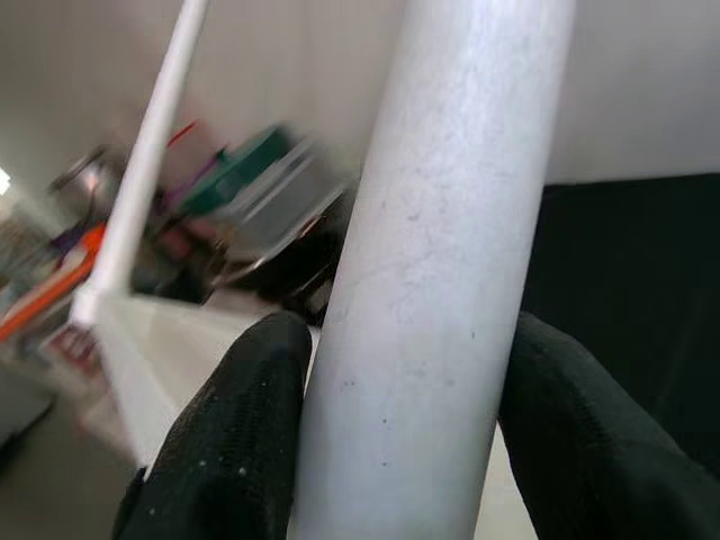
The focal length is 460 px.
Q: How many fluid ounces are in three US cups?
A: 24 fluid ounces
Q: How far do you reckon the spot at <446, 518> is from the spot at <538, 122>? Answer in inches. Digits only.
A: 2.7
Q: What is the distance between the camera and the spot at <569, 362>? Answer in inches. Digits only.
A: 2.8
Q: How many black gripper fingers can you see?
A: Two
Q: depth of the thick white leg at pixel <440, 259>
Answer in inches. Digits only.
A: 2.9
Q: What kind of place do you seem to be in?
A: A cluttered indoor space
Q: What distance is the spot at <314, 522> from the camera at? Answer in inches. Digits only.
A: 2.9
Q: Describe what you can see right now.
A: A thick white pole runs up between two black gripper fingers in the foreground. Behind it on the left are a thinner white pole and a blurry pile of clutter, including green, grey and orange things. A large dark area fills the right side, with a pale wall behind.
